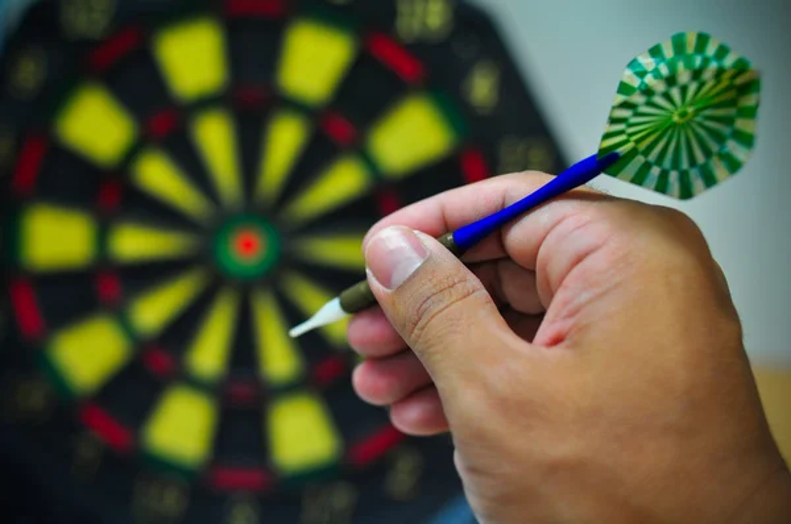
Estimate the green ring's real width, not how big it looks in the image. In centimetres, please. About 4.3 cm.
